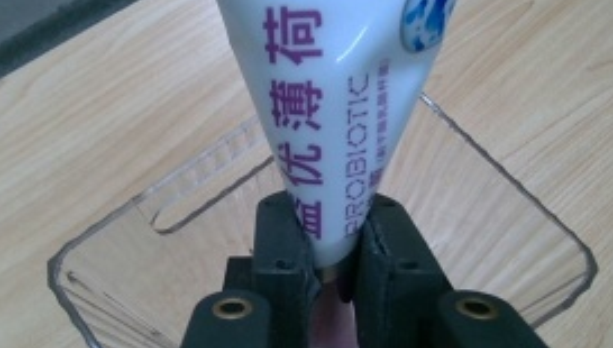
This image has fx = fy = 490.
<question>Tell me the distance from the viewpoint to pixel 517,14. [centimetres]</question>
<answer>roughly 33.0 cm</answer>
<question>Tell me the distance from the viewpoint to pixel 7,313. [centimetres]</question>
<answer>roughly 22.2 cm</answer>
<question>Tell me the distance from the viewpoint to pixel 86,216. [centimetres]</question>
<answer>roughly 25.0 cm</answer>
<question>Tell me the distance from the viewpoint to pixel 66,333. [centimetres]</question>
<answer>roughly 21.7 cm</answer>
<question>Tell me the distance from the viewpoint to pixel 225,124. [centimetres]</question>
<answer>roughly 28.2 cm</answer>
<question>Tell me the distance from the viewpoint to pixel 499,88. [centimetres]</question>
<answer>roughly 29.7 cm</answer>
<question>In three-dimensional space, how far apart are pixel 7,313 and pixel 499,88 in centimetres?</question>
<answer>roughly 29.3 cm</answer>
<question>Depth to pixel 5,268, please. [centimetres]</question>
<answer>roughly 23.4 cm</answer>
